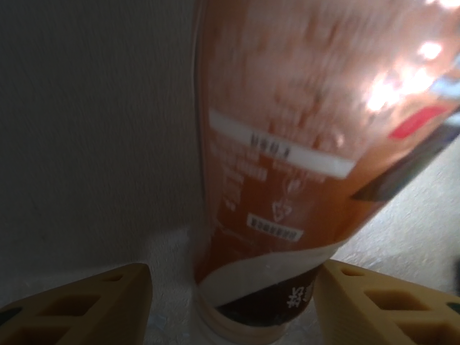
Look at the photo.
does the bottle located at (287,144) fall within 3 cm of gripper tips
No

